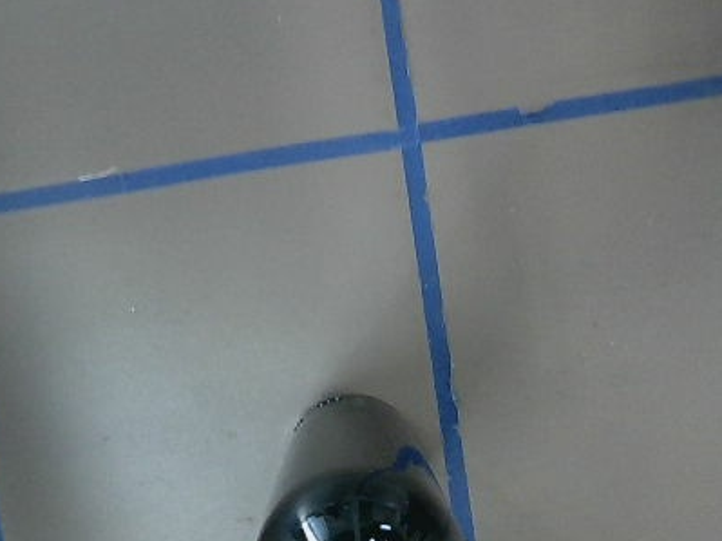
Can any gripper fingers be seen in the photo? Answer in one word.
No
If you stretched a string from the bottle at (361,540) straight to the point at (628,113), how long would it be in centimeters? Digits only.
26.2
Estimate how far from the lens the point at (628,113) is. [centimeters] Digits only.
41.4
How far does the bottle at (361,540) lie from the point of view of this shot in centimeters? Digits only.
25.1
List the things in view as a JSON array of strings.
["dark bottle", "blue tape", "grey surface"]
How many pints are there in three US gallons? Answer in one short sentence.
There are 24 pints in three US gallons.
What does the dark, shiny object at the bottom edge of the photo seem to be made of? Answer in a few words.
Dark glass
